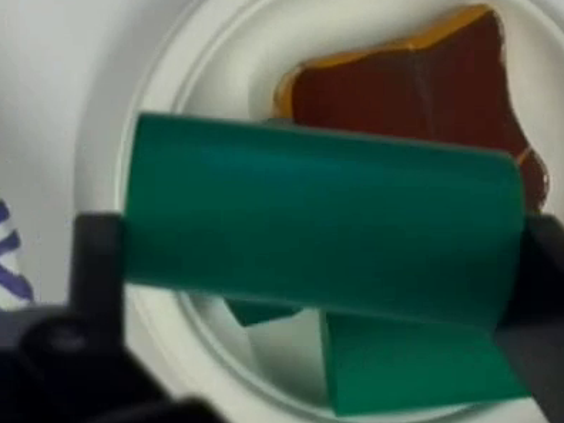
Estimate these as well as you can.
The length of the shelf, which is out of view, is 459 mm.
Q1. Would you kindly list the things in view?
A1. A gripper is holding a green block above a white plate with a brown, orange-edged object and other green pieces on it.

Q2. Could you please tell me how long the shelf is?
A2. 459 mm

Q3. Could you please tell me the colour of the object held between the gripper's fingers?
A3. Dark green

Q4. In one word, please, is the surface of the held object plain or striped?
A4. Plain

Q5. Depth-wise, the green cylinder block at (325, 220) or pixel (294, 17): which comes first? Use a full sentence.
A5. In this photo, of the green cylinder block at (325, 220) and pixel (294, 17), the one closer to the camera is the green cylinder block at (325, 220).

